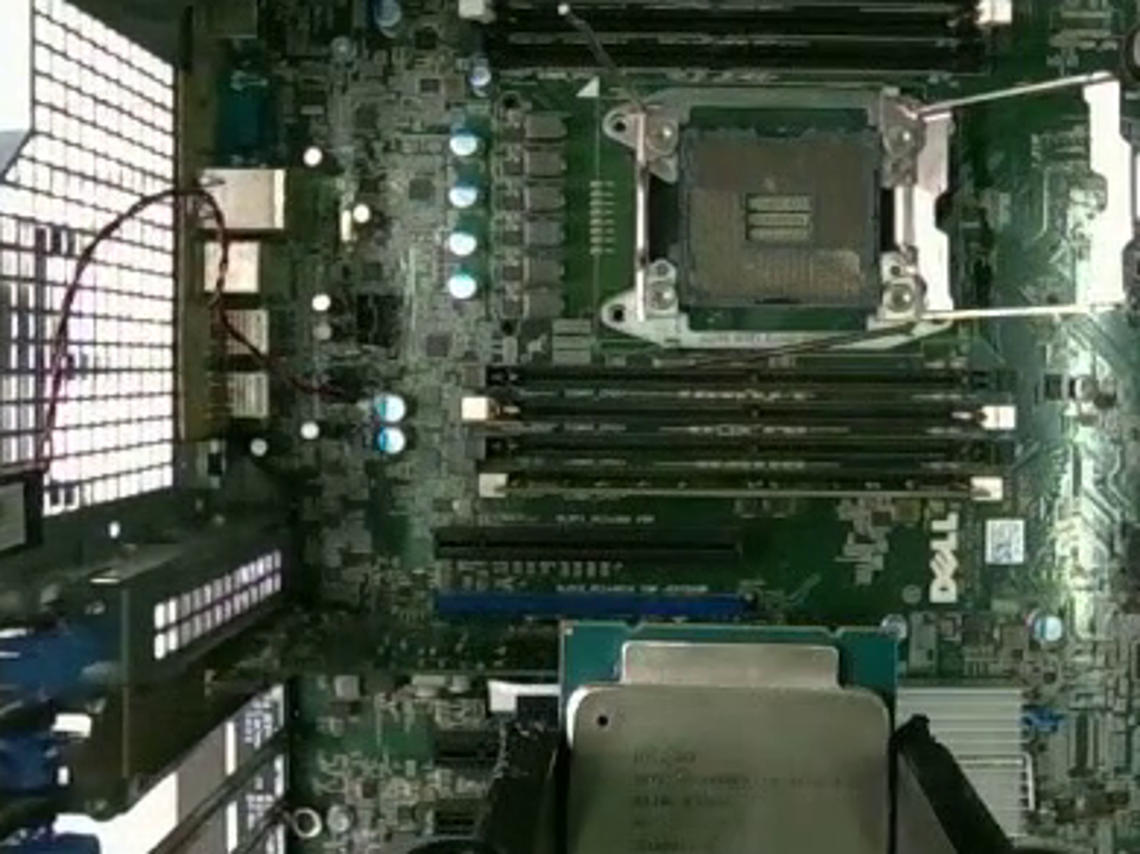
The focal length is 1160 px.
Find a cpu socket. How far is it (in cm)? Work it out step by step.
Pixel: (784, 203)
Opposite edges: (635, 217), (933, 217)
Apparent size = 933 - 635 = 298 px
True size ≈ 8.6 cm
Depth = focal length · true size / apparent size = 1160 · 8.6 / 298 = 33.5 cm
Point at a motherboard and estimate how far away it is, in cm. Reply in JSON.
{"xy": [720, 270], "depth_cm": 34.1}
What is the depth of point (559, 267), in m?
0.338
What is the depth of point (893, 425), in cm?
34.1
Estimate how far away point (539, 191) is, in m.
0.337
